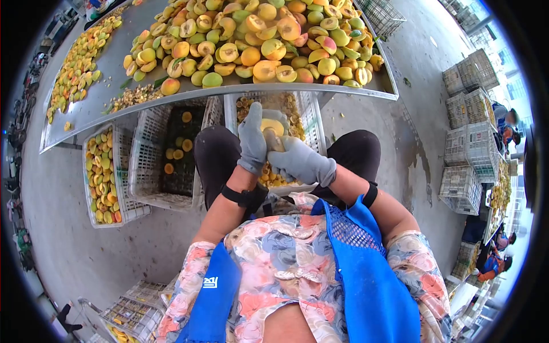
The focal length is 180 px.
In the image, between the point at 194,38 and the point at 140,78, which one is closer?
the point at 194,38

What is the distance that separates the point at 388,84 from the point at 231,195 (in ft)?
2.269

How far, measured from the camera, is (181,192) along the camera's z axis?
854 millimetres

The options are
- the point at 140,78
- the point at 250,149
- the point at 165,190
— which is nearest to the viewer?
the point at 250,149

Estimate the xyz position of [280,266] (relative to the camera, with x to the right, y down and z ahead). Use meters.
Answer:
(0.014, 0.130, 0.210)

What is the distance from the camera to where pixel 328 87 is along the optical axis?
46.2cm

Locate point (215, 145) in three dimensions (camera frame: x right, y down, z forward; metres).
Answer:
(-0.132, -0.059, 0.403)

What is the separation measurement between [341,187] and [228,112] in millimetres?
498

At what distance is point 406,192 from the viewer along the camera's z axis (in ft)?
3.142

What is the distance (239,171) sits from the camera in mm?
358

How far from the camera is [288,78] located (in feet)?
1.488

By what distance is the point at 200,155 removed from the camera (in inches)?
15.88

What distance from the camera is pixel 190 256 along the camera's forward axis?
0.281m

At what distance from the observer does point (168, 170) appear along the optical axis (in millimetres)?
830

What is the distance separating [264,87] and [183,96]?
238 millimetres

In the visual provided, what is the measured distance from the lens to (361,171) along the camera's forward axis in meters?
0.423

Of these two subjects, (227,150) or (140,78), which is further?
(140,78)

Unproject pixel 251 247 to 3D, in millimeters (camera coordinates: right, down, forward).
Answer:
(-29, 117, 247)

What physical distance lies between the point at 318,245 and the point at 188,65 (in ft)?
1.909

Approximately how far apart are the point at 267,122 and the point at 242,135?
57 millimetres

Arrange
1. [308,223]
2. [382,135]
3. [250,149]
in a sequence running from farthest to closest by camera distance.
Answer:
[382,135] > [250,149] > [308,223]

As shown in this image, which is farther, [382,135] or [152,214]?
[382,135]

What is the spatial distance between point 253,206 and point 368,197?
0.840ft
